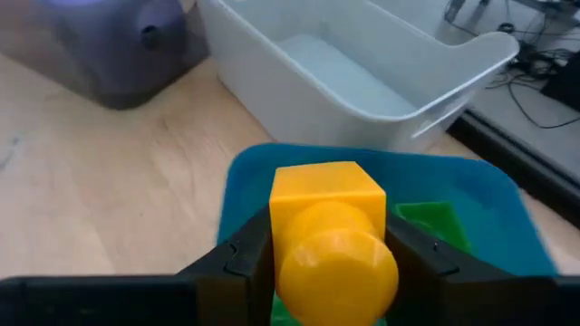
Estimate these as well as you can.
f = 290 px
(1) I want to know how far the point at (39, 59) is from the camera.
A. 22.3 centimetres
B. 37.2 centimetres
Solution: A.
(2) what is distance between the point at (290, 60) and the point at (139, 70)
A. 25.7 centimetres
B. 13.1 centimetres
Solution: B.
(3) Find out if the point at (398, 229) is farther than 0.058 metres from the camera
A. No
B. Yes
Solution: B.
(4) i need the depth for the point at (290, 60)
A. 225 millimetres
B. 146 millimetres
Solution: B.
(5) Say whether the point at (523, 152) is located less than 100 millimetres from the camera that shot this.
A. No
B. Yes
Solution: A.
